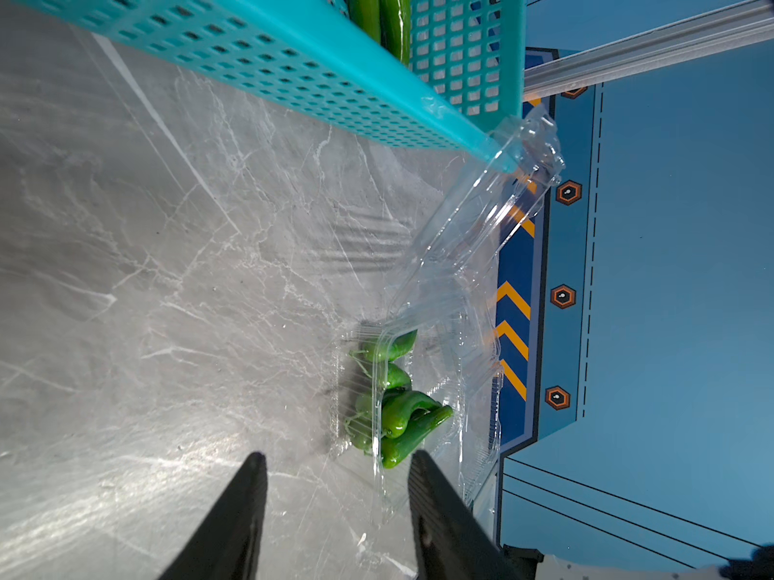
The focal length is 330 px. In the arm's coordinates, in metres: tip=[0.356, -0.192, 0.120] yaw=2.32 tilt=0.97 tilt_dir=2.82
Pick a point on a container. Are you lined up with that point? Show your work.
Container: pixel (439, 293)
Where the gripper would land if it went straight down: (174, 387)
Gap right in the image ~ 0.333 m
Gap up in the image ~ 0.021 m
Image right, in the arm's axes = (cos(yaw), sin(yaw)) = (cos(2.32), sin(2.32)) = (-0.681, 0.732)
Image up, in the arm's axes = (-sin(yaw), cos(yaw)) = (-0.732, -0.681)
Move = gap right * image right + gap up * image up = 0.333 * (-0.681, 0.732) + 0.021 * (-0.732, -0.681) = (-0.242, 0.229) m
Goal = tip + move = (0.356, -0.192) + (-0.242, 0.229) = (0.114, 0.037) m
Distance to move = sqrt((-0.242)**2 + 0.229**2) = 0.333 m
Lined up (within 0.02 m)? 0.333 >= 0.02, so no
